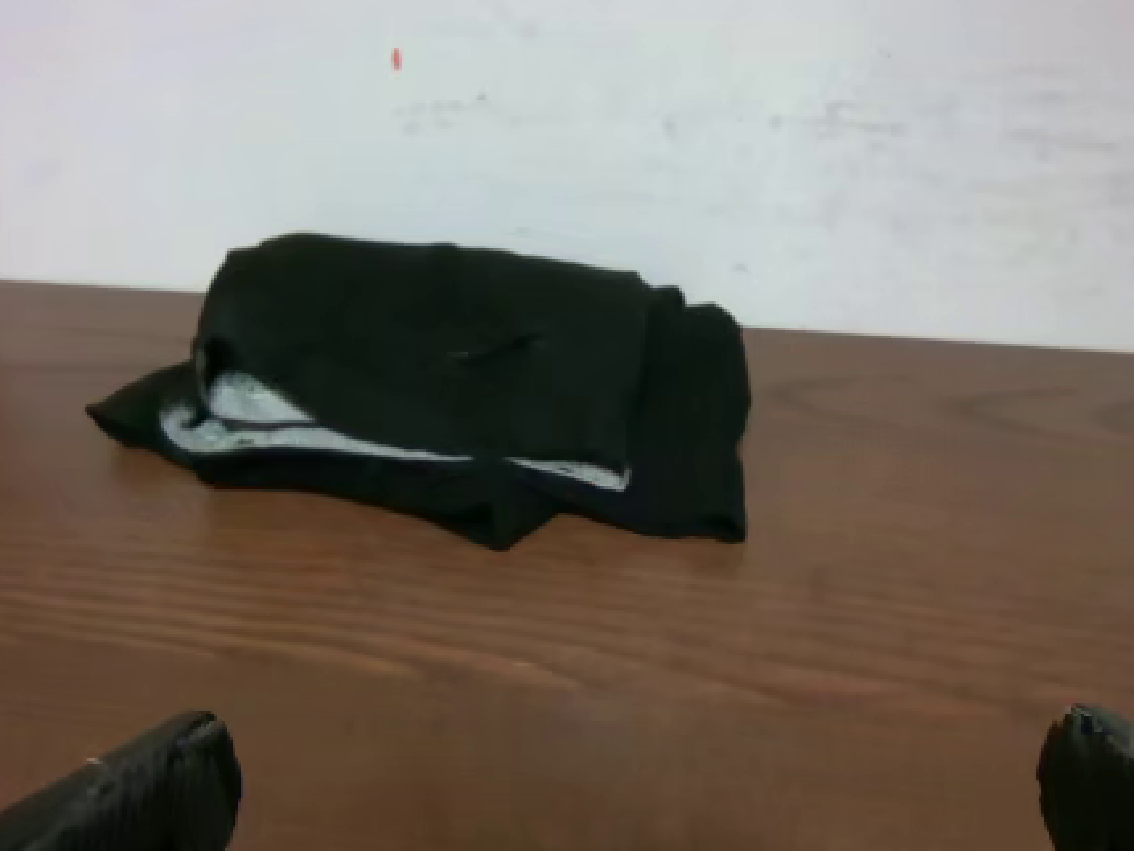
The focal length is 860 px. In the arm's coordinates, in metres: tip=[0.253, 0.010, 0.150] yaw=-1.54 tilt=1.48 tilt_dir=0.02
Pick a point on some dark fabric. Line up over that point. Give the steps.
Dark fabric: pixel (458, 352)
Spot straight below the gripper: below the image
Error right in the image ≈ -0.095 m
Error up in the image ≈ 0.373 m
Image right, in the arm's axes = (cos(yaw), sin(yaw)) = (cos(-1.54), sin(-1.54)) = (0.031, -1.000)
Image up, in the arm's axes = (-sin(yaw), cos(yaw)) = (1.000, 0.031)
Move = error right · image right + error up · image up = -0.095 · (0.031, -1.000) + 0.373 · (1.000, 0.031) = (0.370, 0.107) m
Target = tip + move = (0.253, 0.010) + (0.370, 0.107) = (0.623, 0.117) m
Length of the move = √(0.370² + 0.107²) = 0.385 m
Lined up to begin with (within 0.02 m)? 0.385 ≥ 0.02, so no
